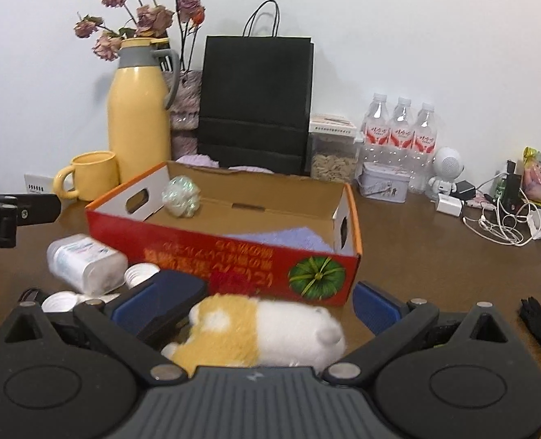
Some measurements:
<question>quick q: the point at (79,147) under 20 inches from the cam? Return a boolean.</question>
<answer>False</answer>
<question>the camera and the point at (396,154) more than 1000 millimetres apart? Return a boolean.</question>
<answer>False</answer>
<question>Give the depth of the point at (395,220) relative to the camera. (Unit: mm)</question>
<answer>537 millimetres</answer>
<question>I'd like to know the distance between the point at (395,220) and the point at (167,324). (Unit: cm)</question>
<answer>44.9 centimetres</answer>
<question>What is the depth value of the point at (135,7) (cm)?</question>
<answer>66.4 centimetres</answer>
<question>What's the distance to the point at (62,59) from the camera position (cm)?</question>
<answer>78.0 centimetres</answer>
